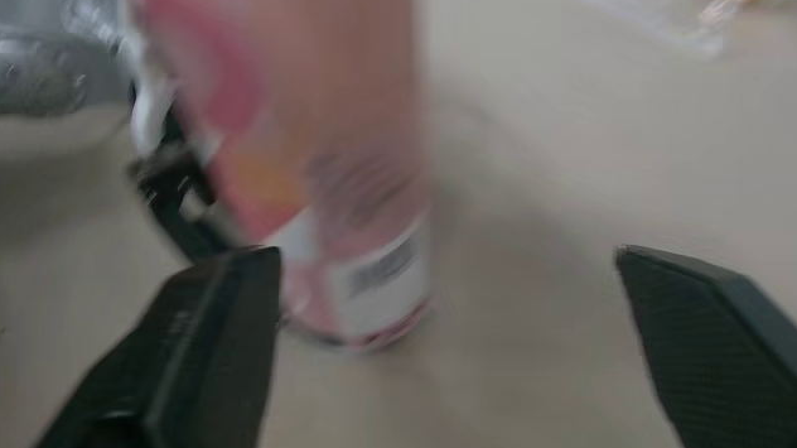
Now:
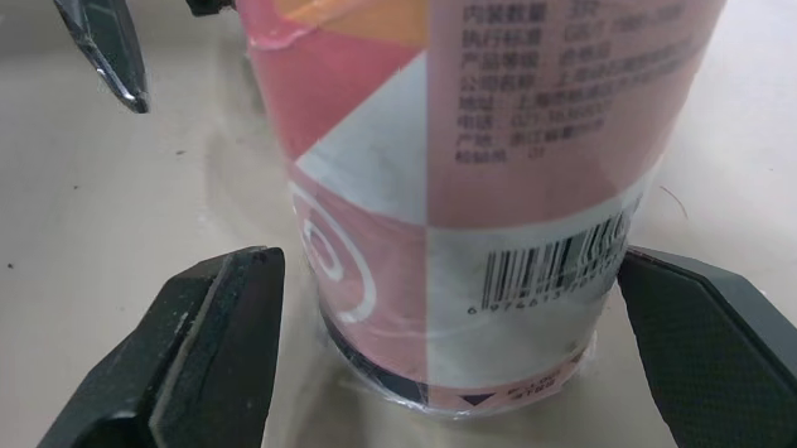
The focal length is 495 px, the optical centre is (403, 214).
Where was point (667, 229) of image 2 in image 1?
[436, 199]
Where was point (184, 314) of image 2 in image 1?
on the gripper
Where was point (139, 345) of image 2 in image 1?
on the gripper
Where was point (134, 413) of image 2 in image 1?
on the gripper
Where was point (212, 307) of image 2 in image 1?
on the gripper
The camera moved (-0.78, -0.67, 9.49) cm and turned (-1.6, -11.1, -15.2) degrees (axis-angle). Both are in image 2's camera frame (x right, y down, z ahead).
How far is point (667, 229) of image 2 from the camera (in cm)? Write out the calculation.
In image 1: (436, 199)
Lens distortion: small
Without the rotation = (436, 199) rotated by (1.6, 11.1, 15.2) degrees = (539, 207)
Disparity in x = 539 - 667 = -128 px
Pixels from centre = 539 - 403 = 136 px
Depth = (focal length * move right - pixels from centre * move ahead) / disparity = (495 * (-0.78) - 136 * 9.49) / (-128) = (-386.1 - 1290.64) / (-128) = -1676.74 / (-128) = 13.1 cm
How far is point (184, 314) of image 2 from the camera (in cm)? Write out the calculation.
In image 1: it moves with the camera, so can't triangulate
Depth by eye ≈ 6.5 cm
